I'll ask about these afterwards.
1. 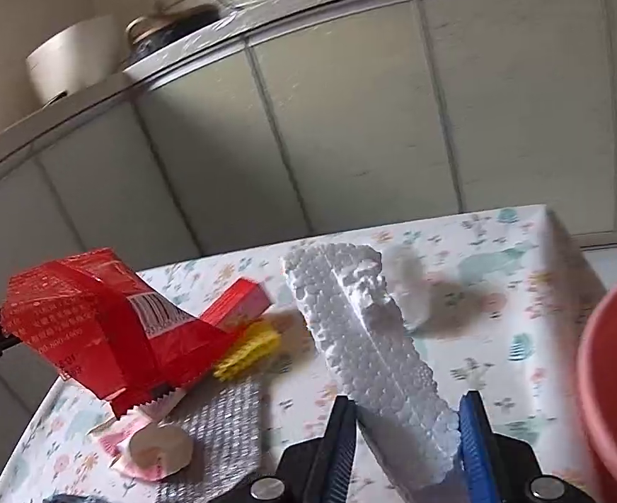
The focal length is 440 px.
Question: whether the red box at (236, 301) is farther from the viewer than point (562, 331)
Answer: yes

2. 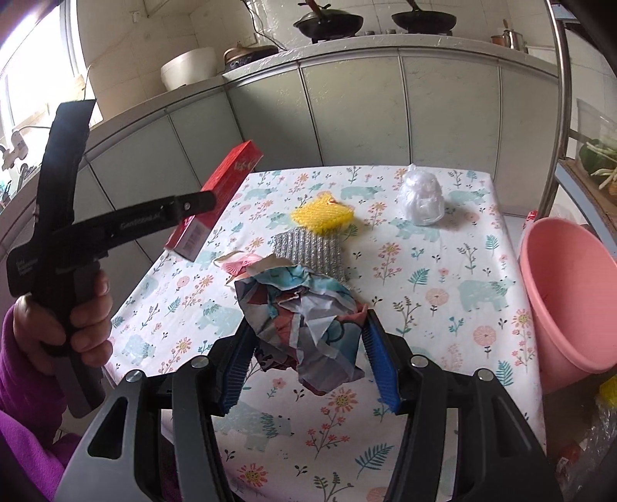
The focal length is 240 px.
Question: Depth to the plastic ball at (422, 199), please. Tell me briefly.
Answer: Looks like 24.6 cm.

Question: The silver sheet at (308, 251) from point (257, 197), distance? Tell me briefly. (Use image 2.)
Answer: Around 19.4 cm.

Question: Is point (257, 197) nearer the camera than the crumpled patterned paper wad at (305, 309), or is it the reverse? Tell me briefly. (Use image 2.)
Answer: The crumpled patterned paper wad at (305, 309) is closest.

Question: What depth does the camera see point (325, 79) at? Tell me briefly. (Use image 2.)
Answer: That's 73.9 cm.

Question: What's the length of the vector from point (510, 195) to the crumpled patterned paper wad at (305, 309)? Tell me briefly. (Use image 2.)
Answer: Best guess: 116.1 cm.

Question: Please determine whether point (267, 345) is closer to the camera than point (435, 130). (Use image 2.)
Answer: yes

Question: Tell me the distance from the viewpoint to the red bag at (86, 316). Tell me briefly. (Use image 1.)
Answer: That's 13.6 cm.

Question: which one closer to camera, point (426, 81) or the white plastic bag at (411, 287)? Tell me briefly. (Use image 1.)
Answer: Going with the white plastic bag at (411, 287).

